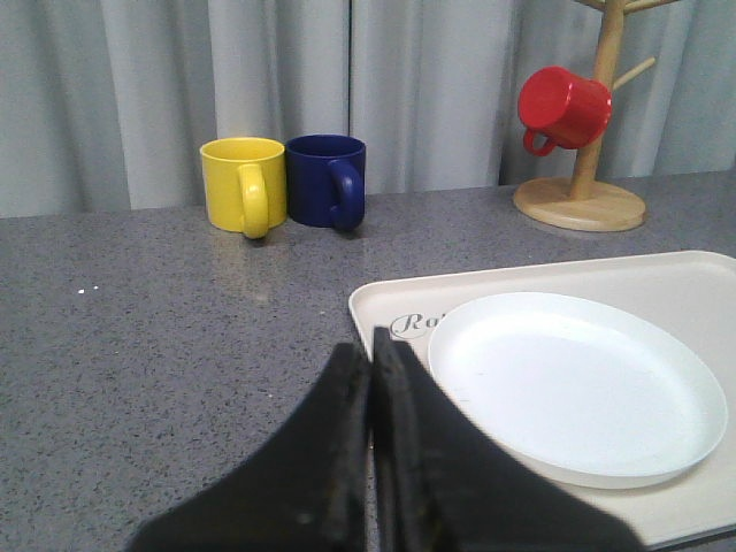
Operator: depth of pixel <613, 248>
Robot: 58.5 cm, roughly.
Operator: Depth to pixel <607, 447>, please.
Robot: Around 33.6 cm.
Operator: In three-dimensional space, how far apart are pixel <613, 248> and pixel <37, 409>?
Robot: Straight line: 52.4 cm.
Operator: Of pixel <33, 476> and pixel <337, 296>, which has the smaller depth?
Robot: I'd say pixel <33, 476>.
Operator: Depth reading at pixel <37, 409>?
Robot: Around 36.0 cm.
